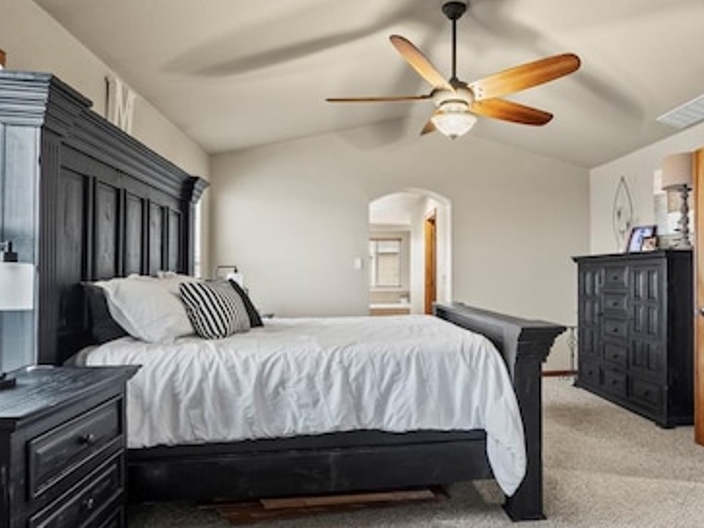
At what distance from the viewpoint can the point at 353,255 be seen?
6.11 meters

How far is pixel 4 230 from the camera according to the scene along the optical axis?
7.88 ft

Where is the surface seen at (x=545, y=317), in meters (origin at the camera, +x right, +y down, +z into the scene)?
(2.22, 0.61, 6.30)

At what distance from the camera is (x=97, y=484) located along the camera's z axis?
2.03 metres

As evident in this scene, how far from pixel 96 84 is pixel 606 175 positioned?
4.95 m

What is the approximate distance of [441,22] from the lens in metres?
3.57

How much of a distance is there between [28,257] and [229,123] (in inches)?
117

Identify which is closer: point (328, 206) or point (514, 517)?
point (514, 517)

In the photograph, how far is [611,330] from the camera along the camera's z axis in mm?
4922

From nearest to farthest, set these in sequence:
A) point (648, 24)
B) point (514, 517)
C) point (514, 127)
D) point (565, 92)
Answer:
1. point (514, 517)
2. point (648, 24)
3. point (565, 92)
4. point (514, 127)

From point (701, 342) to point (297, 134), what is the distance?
13.6 ft

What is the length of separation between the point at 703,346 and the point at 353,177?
149 inches

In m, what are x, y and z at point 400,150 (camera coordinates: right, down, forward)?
(0.55, -1.22, 6.22)

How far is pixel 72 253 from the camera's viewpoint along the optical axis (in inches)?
110

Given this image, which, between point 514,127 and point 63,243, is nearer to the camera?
point 63,243

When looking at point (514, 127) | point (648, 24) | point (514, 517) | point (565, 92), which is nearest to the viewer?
point (514, 517)

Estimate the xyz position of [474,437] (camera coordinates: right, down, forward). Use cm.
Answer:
(56, 79, 256)

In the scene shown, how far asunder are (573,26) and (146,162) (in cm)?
270

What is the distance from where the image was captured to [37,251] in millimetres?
2401

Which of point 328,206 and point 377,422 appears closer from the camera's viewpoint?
point 377,422

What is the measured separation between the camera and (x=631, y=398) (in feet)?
14.7

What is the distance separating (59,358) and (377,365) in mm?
1335

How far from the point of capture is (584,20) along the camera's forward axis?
3.25 m
